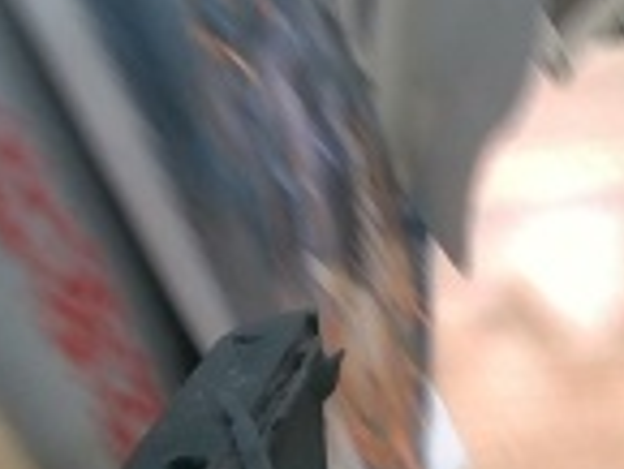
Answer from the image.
Query: Camera distance of the spot at (x=449, y=324)?
[A] 319 millimetres
[B] 150 millimetres
Result: [A] 319 millimetres
Query: Quick one: depth of the spot at (x=613, y=96)?
[A] 473 millimetres
[B] 104 millimetres
[C] 222 millimetres
[D] 1009 millimetres
Result: [A] 473 millimetres
Query: Quick sanity check: the spot at (x=617, y=66) more than 300 millimetres out from the camera?
[A] Yes
[B] No
Result: [A] Yes
Query: Which is nearest the camera out of the spot at (x=561, y=165) and the spot at (x=509, y=290)?
[A] the spot at (x=561, y=165)
[B] the spot at (x=509, y=290)
Result: [B] the spot at (x=509, y=290)
Query: What's the depth to the spot at (x=570, y=316)?
[A] 630 millimetres
[B] 323 millimetres
Result: [B] 323 millimetres
Query: How far would I have to move to get from the spot at (x=570, y=316) to the spot at (x=488, y=256) in a straight line?
[A] 70 millimetres
[B] 44 millimetres
[C] 28 millimetres
Result: [B] 44 millimetres
